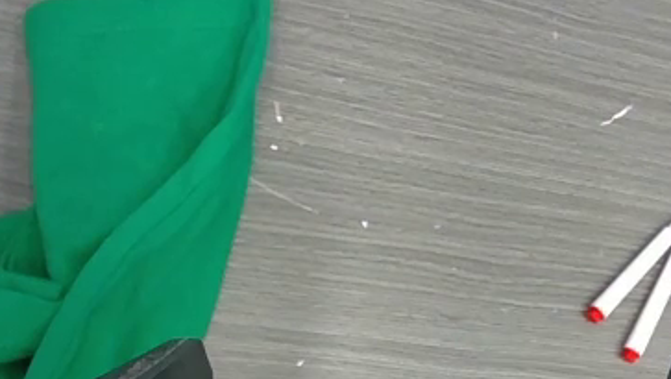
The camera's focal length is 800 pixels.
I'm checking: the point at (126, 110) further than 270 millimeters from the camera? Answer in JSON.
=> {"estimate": true}
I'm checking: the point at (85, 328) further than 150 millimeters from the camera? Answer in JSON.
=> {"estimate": true}
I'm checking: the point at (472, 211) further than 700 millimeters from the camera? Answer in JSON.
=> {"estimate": false}
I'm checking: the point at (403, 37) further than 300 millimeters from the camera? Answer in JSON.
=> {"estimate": true}
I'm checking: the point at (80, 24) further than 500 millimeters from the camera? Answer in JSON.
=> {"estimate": false}
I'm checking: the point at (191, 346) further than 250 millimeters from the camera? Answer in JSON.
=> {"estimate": false}
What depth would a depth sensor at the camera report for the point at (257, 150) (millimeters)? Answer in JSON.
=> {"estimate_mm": 386}
